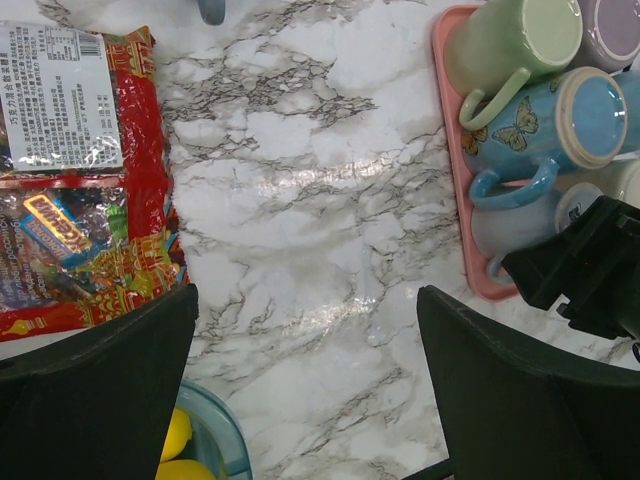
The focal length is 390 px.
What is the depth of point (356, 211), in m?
0.371
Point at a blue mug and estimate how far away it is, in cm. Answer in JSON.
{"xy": [563, 125], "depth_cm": 30.4}
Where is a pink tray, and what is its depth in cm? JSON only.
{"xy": [490, 290], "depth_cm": 42.8}
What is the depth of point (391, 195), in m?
0.383
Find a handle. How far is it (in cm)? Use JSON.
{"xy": [472, 122], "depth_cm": 37.1}
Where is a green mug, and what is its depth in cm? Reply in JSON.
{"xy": [514, 42], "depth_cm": 32.3}
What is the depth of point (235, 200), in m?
0.331
